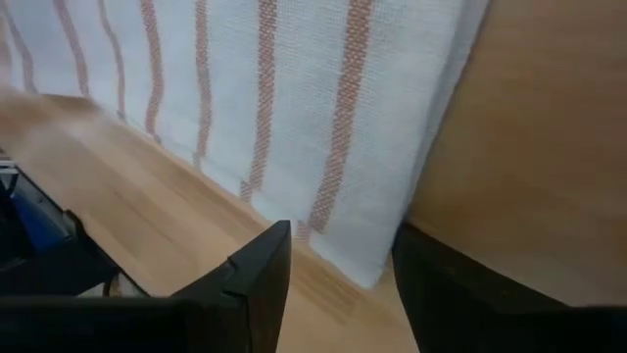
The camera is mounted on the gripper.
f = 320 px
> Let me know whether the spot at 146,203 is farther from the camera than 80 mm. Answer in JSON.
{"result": true}
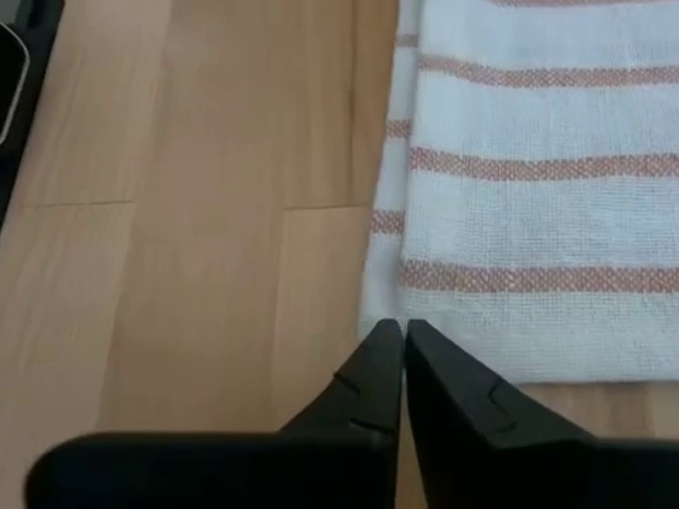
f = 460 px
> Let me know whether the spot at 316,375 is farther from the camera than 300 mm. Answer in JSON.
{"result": false}
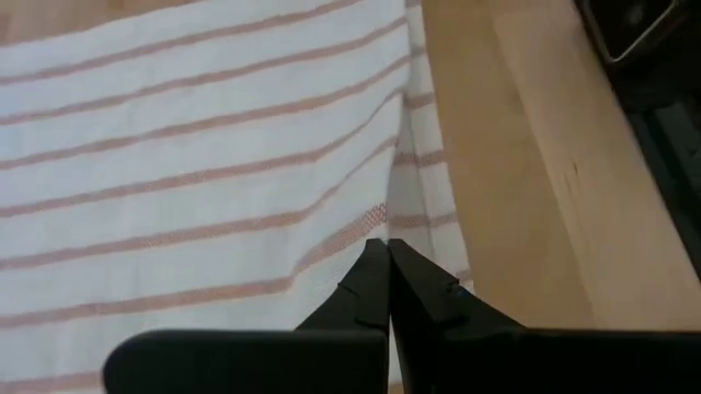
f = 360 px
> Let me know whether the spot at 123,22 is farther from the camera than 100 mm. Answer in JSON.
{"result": true}
